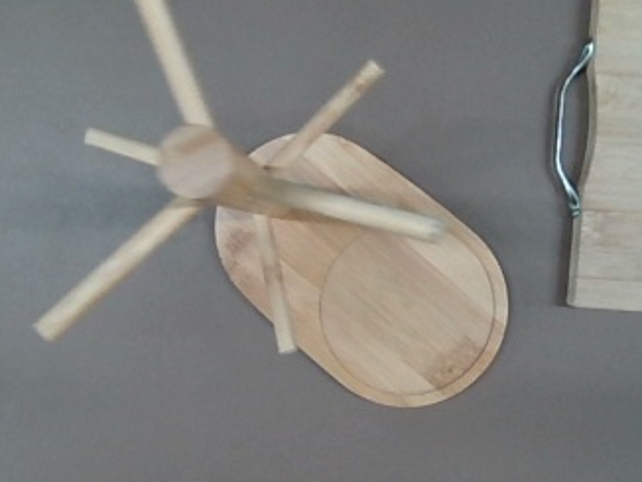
depth of point x=554, y=201
Tell me briefly.
Answer: Estimated at 20.7 inches.
depth of point x=64, y=205
Tell me briefly.
Answer: Estimated at 21.3 inches.
depth of point x=91, y=311
Tell me briefly.
Answer: Estimated at 21.3 inches.
